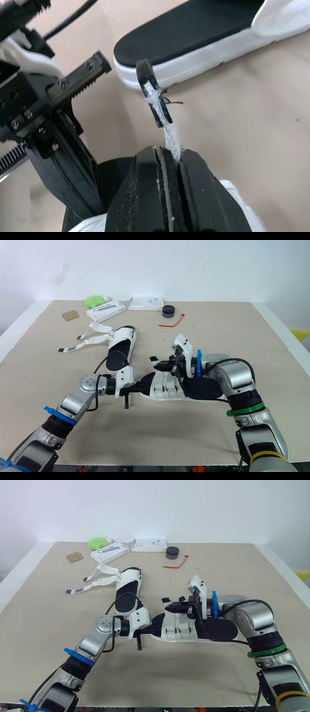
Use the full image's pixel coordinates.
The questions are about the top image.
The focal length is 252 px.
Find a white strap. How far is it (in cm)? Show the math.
Position in the image: (158, 106)
Edge pixels: (141, 61), (180, 154)
Apparent span = sqrt((180 - 141)^2 + (154 - 61)^2) = 101 px
Physical span: about 3.3 cm
Depth = focal length * physical span / apparent span = 252 * 3.3 / 101 = 8.2 cm
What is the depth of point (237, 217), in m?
0.062
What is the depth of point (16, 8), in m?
0.112
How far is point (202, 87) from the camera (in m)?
0.218
